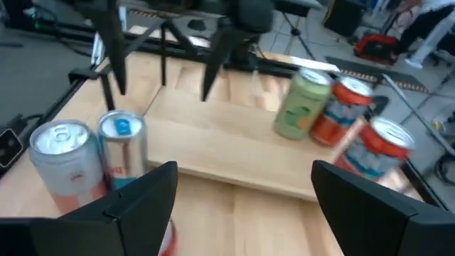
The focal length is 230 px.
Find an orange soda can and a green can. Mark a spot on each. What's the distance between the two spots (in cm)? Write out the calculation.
Orange soda can: at (350, 100), depth ≈ 37.1 cm
Green can: at (310, 88), depth ≈ 36.3 cm
Difference in the image plane ≈ 7.0 cm
Depth difference = 37.1 − 36.3 = 0.8 cm
Total distance = √(difference in the image plane² + depth difference²) = √(7.0² + 0.8²) = 7.0 cm
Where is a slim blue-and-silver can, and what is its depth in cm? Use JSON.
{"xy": [122, 129], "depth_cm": 25.3}
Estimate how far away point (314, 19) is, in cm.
441.3
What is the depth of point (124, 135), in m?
0.249
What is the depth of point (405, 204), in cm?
6.4
